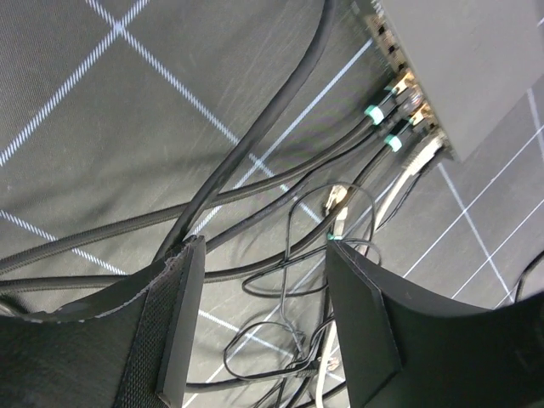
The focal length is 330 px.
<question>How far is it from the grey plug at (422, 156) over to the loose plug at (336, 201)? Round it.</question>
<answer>7 centimeters</answer>
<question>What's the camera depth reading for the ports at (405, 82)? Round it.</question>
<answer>22 centimeters</answer>
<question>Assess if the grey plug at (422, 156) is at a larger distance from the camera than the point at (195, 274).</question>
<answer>yes</answer>
